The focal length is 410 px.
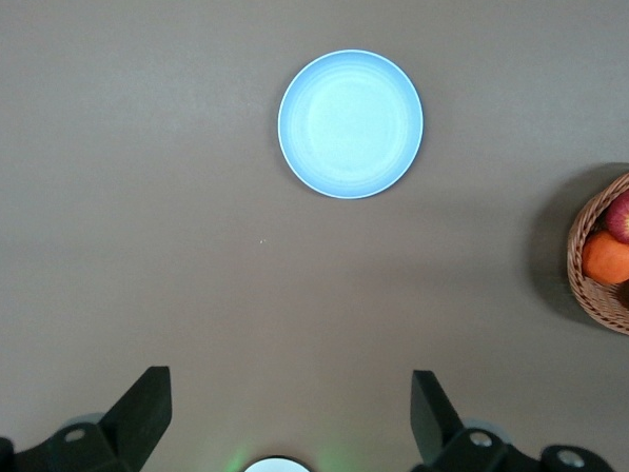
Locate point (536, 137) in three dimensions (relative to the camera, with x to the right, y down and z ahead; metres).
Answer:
(0.317, -0.140, 0.577)

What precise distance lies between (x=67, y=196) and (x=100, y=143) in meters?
0.099

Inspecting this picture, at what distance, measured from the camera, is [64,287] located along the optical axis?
2.156ft

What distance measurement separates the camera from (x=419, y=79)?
56.7cm

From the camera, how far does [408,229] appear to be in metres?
0.613

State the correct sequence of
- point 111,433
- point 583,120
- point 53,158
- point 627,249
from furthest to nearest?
point 53,158, point 583,120, point 627,249, point 111,433

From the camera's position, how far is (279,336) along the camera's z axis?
659 mm

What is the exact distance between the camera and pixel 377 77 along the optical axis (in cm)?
56.0

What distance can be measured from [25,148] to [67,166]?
2.65 inches

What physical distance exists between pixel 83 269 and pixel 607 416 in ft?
2.907

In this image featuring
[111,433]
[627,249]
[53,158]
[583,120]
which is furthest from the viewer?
[53,158]

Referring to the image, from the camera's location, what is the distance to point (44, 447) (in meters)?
0.103

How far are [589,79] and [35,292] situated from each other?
0.894 m

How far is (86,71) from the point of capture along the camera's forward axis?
1.916 ft

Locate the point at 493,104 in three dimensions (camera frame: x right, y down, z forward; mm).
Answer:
(252, -184, 570)

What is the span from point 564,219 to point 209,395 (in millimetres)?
629

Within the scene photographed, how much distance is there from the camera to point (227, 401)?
0.688 metres

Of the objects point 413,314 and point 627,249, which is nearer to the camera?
point 627,249

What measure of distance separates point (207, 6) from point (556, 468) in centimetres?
62.8

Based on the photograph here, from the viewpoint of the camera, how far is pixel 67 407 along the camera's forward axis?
704mm

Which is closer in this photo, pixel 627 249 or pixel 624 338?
pixel 627 249

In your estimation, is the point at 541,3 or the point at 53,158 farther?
the point at 53,158

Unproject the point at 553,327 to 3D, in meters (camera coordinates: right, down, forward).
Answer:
(0.378, 0.144, 0.636)
